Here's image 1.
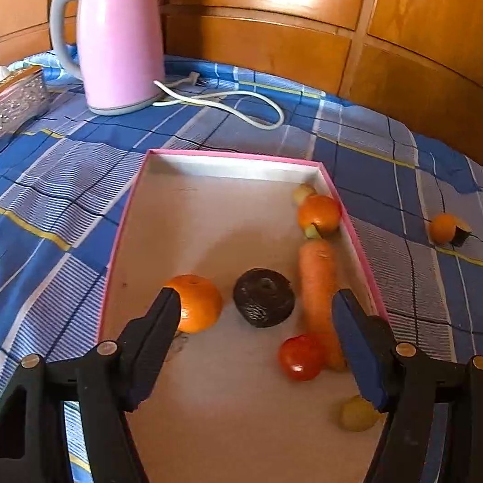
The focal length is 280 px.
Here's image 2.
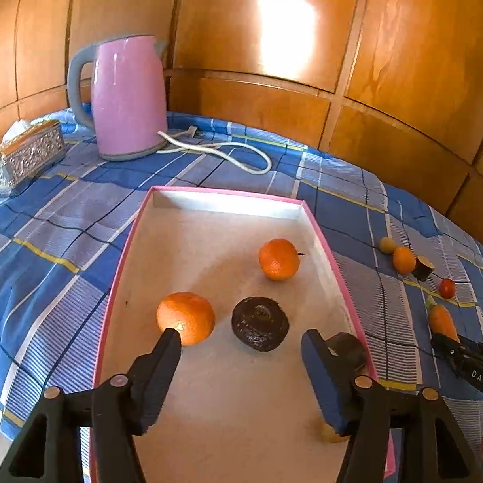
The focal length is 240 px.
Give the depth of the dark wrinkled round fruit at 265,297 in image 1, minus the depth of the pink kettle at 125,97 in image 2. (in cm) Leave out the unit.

-11.6

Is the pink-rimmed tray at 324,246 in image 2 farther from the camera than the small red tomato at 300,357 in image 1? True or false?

true

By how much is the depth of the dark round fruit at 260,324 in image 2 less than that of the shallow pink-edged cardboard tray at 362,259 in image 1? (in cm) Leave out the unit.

4.4

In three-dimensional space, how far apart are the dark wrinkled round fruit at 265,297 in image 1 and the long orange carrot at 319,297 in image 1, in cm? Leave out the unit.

3.8

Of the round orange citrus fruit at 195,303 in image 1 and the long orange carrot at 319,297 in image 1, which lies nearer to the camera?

round orange citrus fruit

